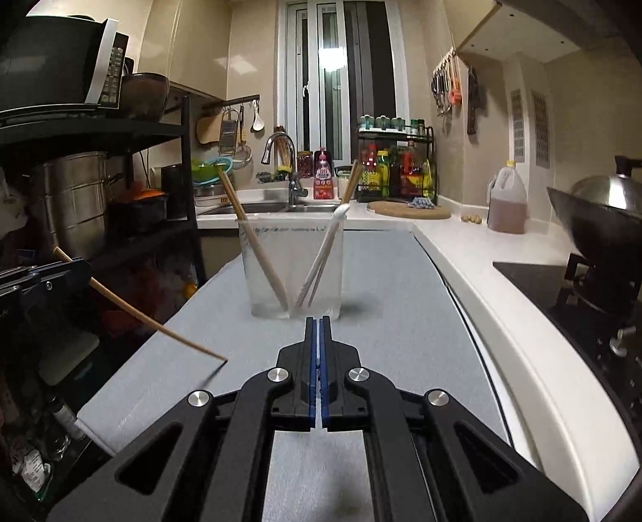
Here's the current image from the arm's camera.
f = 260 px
Is it the case that the grey mat @ (x=400, y=323) is closer to the camera than the bottle rack @ (x=394, y=166)? Reply YES or NO. Answer: YES
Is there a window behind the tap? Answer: Yes, there is a window behind the tap.
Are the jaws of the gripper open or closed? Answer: The jaws of the gripper are closed.
distance from camera to the spot at pixel (x=486, y=406)? Answer: 19.4 cm
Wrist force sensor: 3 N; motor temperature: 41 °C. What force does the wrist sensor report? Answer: The wrist sensor reports a force of 3 N.
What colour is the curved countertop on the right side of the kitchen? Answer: The curved countertop is white.
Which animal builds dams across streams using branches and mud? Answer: The beaver builds dams across streams using branches and mud.
